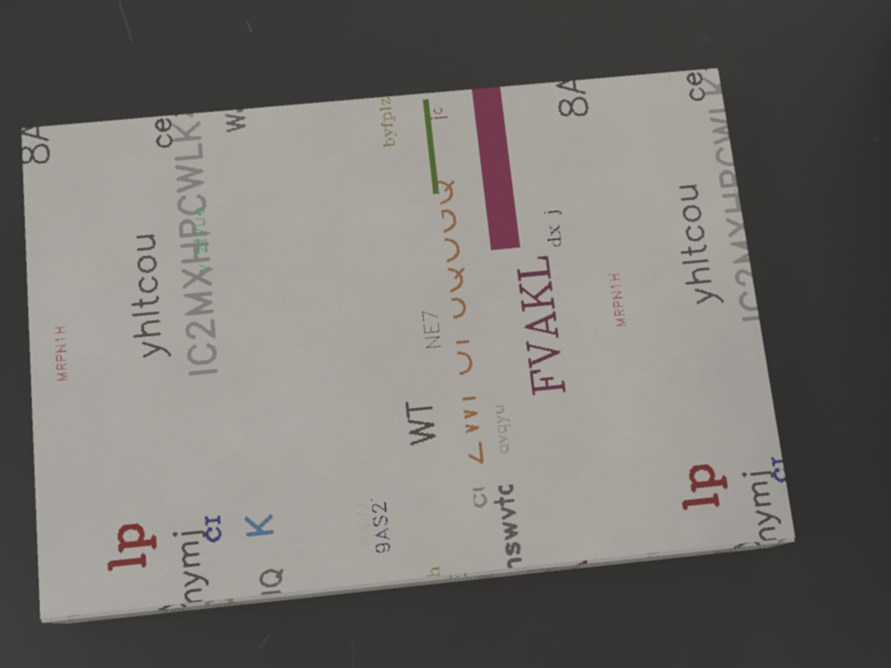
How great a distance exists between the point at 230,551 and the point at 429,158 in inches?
5.08

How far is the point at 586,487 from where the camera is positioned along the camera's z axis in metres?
0.372

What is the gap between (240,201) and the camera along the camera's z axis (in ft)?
1.273

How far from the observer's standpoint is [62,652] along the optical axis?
0.385m

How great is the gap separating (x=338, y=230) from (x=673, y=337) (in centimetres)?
10.3

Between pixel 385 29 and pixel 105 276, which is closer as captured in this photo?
pixel 105 276

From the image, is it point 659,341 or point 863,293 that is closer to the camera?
point 659,341

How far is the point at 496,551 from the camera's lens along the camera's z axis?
0.368 m

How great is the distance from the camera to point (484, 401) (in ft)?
1.237

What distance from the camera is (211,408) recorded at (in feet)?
1.227

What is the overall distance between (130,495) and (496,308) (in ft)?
0.384

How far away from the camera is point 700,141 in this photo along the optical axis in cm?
39.7

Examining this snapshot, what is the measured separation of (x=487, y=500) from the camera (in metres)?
0.371

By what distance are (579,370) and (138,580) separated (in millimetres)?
137

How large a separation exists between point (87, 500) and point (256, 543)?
4.9cm

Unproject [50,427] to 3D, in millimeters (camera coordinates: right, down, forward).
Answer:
(-112, 26, 371)

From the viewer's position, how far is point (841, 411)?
41.0cm

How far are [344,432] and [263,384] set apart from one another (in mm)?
27

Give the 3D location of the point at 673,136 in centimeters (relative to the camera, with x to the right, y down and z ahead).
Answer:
(6.9, -6.0, 39.7)

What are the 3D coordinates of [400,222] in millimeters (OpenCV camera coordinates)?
(-13, -33, 388)
